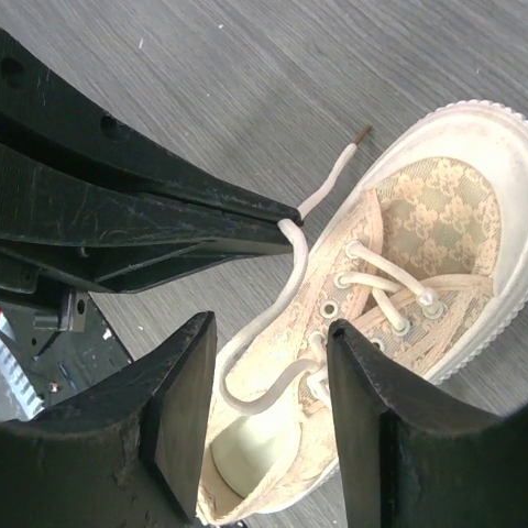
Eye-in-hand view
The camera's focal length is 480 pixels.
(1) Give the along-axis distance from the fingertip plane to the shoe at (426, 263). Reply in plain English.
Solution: It's 0.067 m.
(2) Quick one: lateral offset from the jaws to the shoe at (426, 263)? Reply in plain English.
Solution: 0.074 m right or so.
